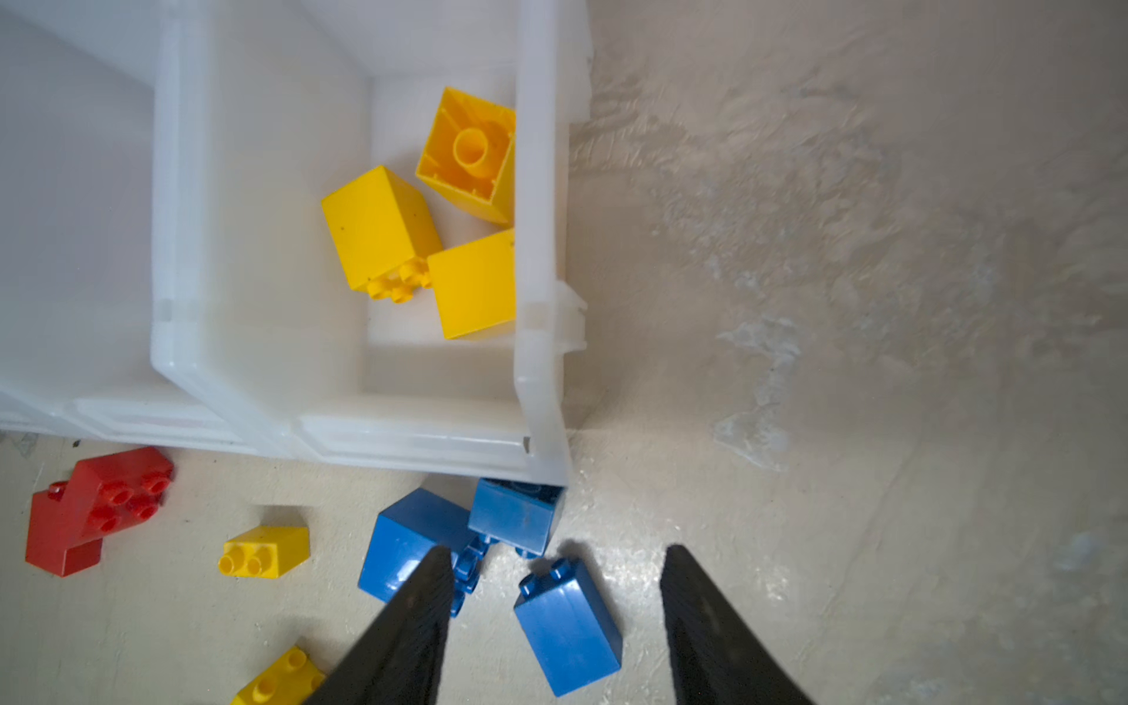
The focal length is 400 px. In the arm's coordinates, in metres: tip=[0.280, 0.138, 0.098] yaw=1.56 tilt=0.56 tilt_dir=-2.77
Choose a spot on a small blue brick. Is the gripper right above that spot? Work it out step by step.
Small blue brick: pixel (566, 620)
Where the gripper would land: (596, 476)
Offset right in the image ≈ -0.011 m
Offset up in the image ≈ -0.052 m
Image right, in the arm's axes = (cos(yaw), sin(yaw)) = (cos(1.56), sin(1.56)) = (0.011, 1.000)
Image up, in the arm's axes = (-sin(yaw), cos(yaw)) = (-1.000, 0.011)
Move = offset right × image right + offset up × image up = -0.011 × (0.011, 1.000) + (-0.052) × (-1.000, 0.011) = (0.052, -0.012) m
New position = tip + move = (0.280, 0.138) + (0.052, -0.012) = (0.332, 0.126) m
Length of the move = √(0.052² + (-0.012)²) = 0.053 m
Lined up (within 0.02 m)? 0.053 ≥ 0.02, so no
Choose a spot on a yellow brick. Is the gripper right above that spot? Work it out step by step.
Yellow brick: pixel (264, 551)
Where the gripper would land: (596, 476)
Offset right in the image ≈ -0.159 m
Offset up in the image ≈ -0.037 m
Image right, in the arm's axes = (cos(yaw), sin(yaw)) = (cos(1.56), sin(1.56)) = (0.011, 1.000)
Image up, in the arm's axes = (-sin(yaw), cos(yaw)) = (-1.000, 0.011)
Move = offset right × image right + offset up × image up = -0.159 × (0.011, 1.000) + (-0.037) × (-1.000, 0.011) = (0.035, -0.159) m
New position = tip + move = (0.280, 0.138) + (0.035, -0.159) = (0.315, -0.021) m
Length of the move = √(0.035² + (-0.159)²) = 0.163 m
Lined up (within 0.02 m)? 0.163 ≥ 0.02, so no
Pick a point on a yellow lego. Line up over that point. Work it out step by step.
Yellow lego: pixel (378, 216)
Where the gripper would land: (596, 476)
Offset right in the image ≈ -0.082 m
Offset up in the image ≈ 0.103 m
Image right, in the arm's axes = (cos(yaw), sin(yaw)) = (cos(1.56), sin(1.56)) = (0.011, 1.000)
Image up, in the arm's axes = (-sin(yaw), cos(yaw)) = (-1.000, 0.011)
Move = offset right × image right + offset up × image up = -0.082 × (0.011, 1.000) + 0.103 × (-1.000, 0.011) = (-0.104, -0.081) m
New position = tip + move = (0.280, 0.138) + (-0.104, -0.081) = (0.176, 0.057) m
Length of the move = √((-0.104)² + (-0.081)²) = 0.132 m
Lined up to begin with (within 0.02 m)? 0.132 ≥ 0.02, so no
